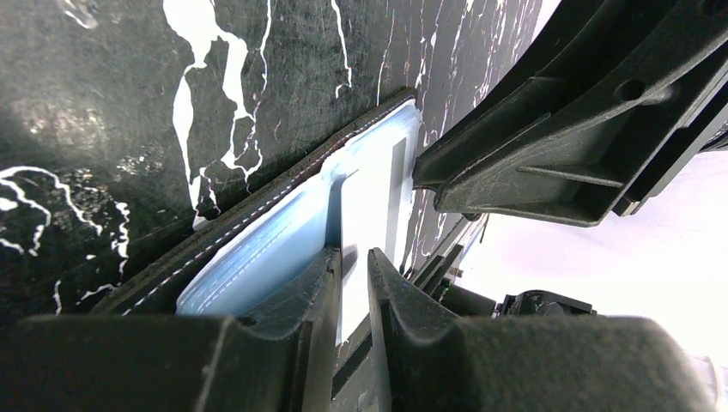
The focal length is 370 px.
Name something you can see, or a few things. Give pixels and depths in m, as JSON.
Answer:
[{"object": "open card holder", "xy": [250, 207], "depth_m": 0.097}]

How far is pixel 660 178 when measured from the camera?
16.0 centimetres

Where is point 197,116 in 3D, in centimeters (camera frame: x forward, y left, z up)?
(7.9, 3.4, 2.0)

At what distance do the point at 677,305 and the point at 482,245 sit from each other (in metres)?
0.284

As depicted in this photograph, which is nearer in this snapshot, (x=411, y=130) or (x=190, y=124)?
(x=190, y=124)

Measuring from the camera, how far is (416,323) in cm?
7.4

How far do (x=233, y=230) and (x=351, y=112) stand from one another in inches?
2.62

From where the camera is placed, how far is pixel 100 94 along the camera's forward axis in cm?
6.1

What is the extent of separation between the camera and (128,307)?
7.2 centimetres

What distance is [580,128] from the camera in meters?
0.142

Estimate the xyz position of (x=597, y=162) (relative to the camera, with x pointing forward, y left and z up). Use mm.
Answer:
(166, -108, 21)

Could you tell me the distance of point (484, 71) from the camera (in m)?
0.305

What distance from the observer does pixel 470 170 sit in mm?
154

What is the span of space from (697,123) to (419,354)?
0.576ft

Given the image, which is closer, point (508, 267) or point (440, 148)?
point (440, 148)

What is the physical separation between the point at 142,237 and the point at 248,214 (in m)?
0.026

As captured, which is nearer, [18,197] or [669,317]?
[18,197]

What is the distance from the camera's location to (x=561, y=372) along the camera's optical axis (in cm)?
3.1
